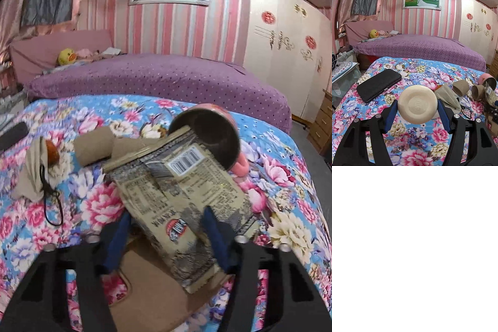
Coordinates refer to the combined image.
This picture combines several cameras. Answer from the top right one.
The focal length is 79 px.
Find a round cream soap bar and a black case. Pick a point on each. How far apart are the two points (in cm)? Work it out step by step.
Round cream soap bar: pixel (417, 104), depth: about 10.3 cm
Black case: pixel (379, 85), depth: about 21.9 cm
Offset across the image: about 11.7 cm
Depth offset = 21.9 - 10.3 = 11.6 cm
Straight-line distance = sqrt(offset across the image^2 + depth offset^2) = sqrt(11.7^2 + 11.6^2) = 16.5 cm
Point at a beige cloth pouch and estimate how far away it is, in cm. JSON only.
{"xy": [447, 95], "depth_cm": 18.0}
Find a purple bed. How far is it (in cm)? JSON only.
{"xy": [419, 47], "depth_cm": 84.8}
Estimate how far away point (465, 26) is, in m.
1.496
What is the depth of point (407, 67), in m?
0.324
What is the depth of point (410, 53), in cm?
88.6
